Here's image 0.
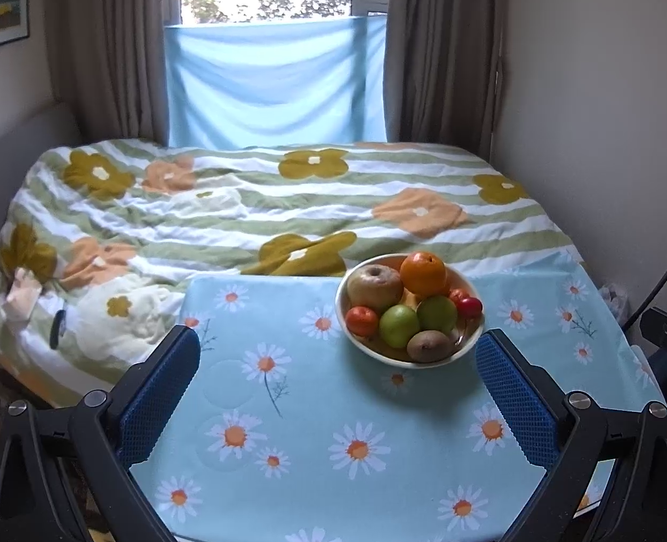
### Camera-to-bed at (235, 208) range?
Depth: 99.1 cm.

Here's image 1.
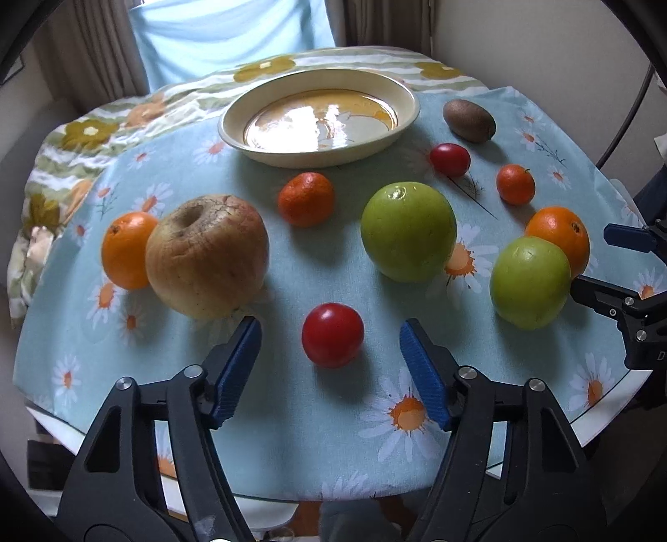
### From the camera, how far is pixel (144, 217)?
I'd estimate 15.1 cm.

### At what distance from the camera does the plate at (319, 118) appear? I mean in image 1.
Maybe 24.5 cm.

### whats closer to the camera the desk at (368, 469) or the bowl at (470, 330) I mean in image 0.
The closer one is the desk.

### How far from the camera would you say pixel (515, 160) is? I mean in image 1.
About 20.9 cm.

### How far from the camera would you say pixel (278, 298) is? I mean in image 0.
Roughly 47.8 cm from the viewpoint.

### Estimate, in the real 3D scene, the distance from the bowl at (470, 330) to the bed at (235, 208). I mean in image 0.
About 81.2 cm.

